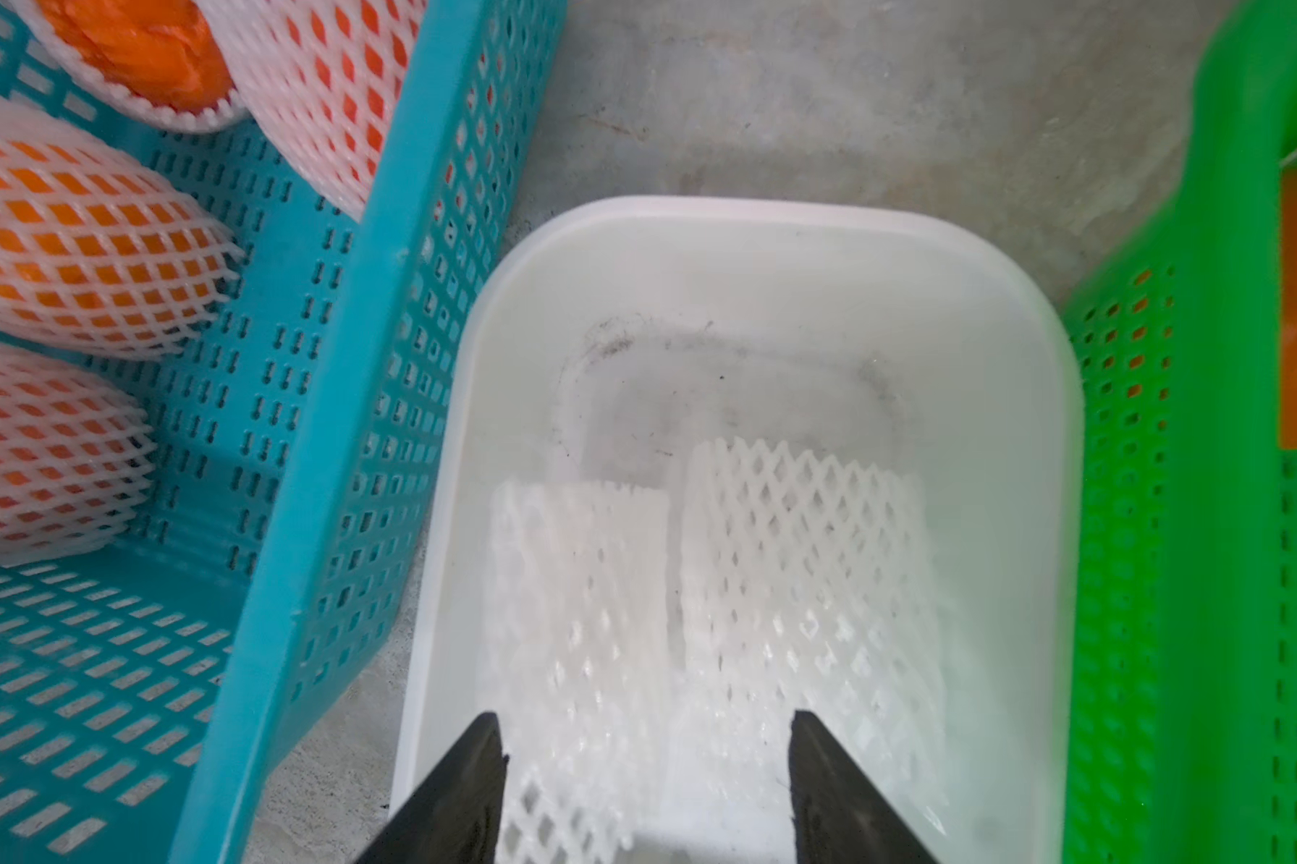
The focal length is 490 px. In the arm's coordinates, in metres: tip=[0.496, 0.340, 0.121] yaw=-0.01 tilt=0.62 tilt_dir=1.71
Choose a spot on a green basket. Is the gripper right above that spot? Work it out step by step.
Green basket: at (1212, 696)
Going straight down, the gripper lands at: (668, 636)
Offset right in the picture ≈ 0.106 m
Offset up in the picture ≈ 0.009 m (measured parallel to the ground, though from here the point appears below the landing spot)
Picture right, in the arm's axes = (cos(yaw), sin(yaw)) = (cos(-0.01), sin(-0.01)) = (1.000, -0.010)
Picture up, in the arm's axes = (-sin(yaw), cos(yaw)) = (0.010, 1.000)
Move = offset right × picture right + offset up × picture up = 0.106 × (1.000, -0.010) + 0.009 × (0.010, 1.000) = (0.106, 0.008) m
Target = tip + move = (0.496, 0.340) + (0.106, 0.008) = (0.602, 0.348) m
Distance to move = √(0.106² + 0.008²) = 0.106 m
Lined up (within 0.02 m)? 0.106 ≥ 0.02, so no
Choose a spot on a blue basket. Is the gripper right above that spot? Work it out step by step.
Blue basket: at (136, 714)
Going straight down, the gripper lands at: (668, 636)
Offset right in the picture ≈ -0.157 m
Offset up in the picture ≈ -0.015 m
Picture right, in the arm's axes = (cos(yaw), sin(yaw)) = (cos(-0.01), sin(-0.01)) = (1.000, -0.010)
Picture up, in the arm's axes = (-sin(yaw), cos(yaw)) = (0.010, 1.000)
Move = offset right × picture right + offset up × picture up = -0.157 × (1.000, -0.010) + (-0.015) × (0.010, 1.000) = (-0.157, -0.013) m
Target = tip + move = (0.496, 0.340) + (-0.157, -0.013) = (0.339, 0.327) m
Distance to move = √((-0.157)² + (-0.013)²) = 0.158 m
Lined up (within 0.02 m)? 0.158 ≥ 0.02, so no
